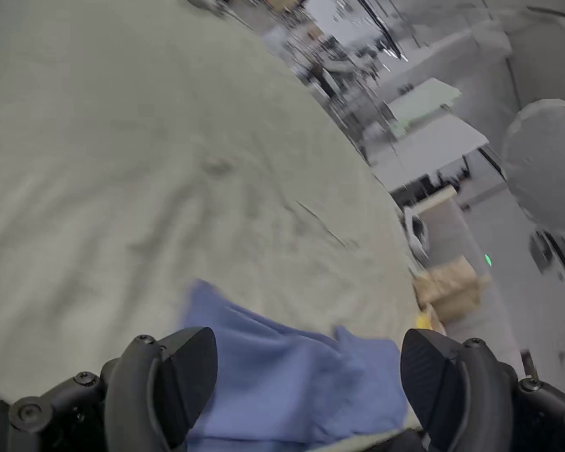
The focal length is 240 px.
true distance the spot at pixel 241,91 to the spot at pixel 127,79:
24.5 centimetres.
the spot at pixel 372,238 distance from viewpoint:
62.5 centimetres.
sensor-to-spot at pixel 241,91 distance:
41.4 centimetres.
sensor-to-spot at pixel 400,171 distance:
304.1 centimetres.
